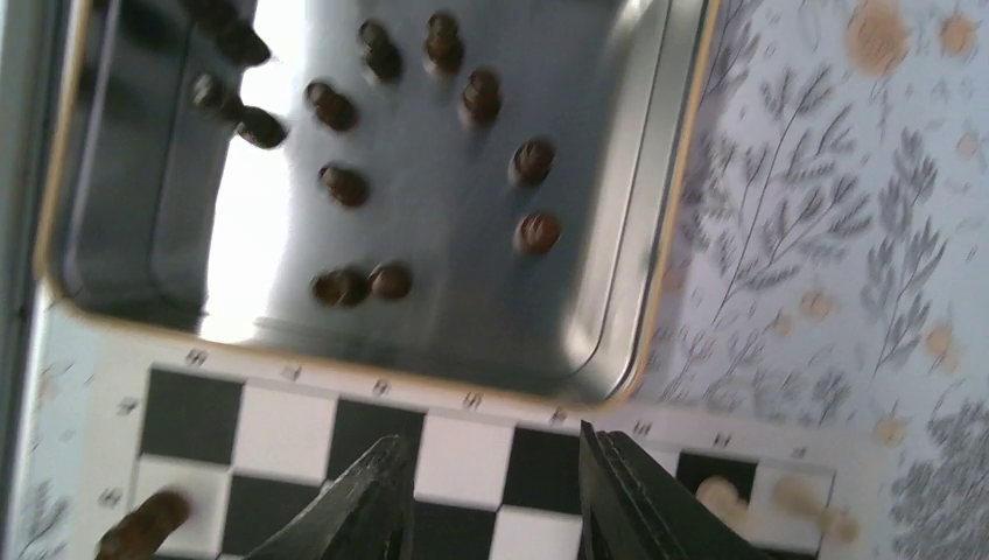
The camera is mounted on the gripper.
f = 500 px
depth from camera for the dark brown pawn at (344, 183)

approximately 0.176 m

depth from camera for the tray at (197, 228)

approximately 0.194 m

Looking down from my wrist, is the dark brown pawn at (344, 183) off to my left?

yep

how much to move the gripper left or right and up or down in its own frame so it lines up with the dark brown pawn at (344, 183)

0.058 m to the left, 0.028 m up

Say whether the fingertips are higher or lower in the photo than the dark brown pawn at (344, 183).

lower

